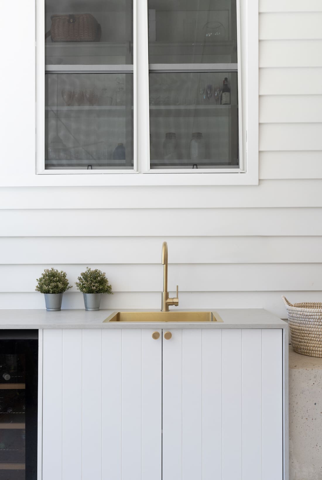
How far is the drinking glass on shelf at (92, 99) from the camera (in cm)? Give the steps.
Edge pixels: (91, 90), (91, 106)
Actual size ~ 8.7 cm
Size in pixels = 106 - 90 = 16 px
Focal length ~ 370 px
Distance from the camera = focal length * actual size / size in pixels = 370 * 8.7 / 16 = 201.2 cm
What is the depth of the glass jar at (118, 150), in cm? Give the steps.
Edge pixels: (119, 143), (119, 160)
Actual size ~ 9.2 cm
Size in pixels = 160 - 143 = 17 px
Distance from the camera = focal length * actual size / size in pixels = 370 * 9.2 / 17 = 200.2 cm
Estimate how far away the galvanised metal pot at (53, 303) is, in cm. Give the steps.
Edge pixels: (43, 295), (62, 295)
Actual size ~ 9.8 cm
Size in pixels = 62 - 43 = 19 px
Distance from the camera = focal length * actual size / size in pixels = 370 * 9.8 / 19 = 190.8 cm
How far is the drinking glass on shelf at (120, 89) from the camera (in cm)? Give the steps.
Edge pixels: (120, 75), (119, 105)
Actual size ~ 16.3 cm
Size in pixels = sqrt((120 - 119)**2 + (105 - 75)**2) = 30 px
Distance from the camera = focal length * actual size / size in pixels = 370 * 16.3 / 30 = 201.0 cm
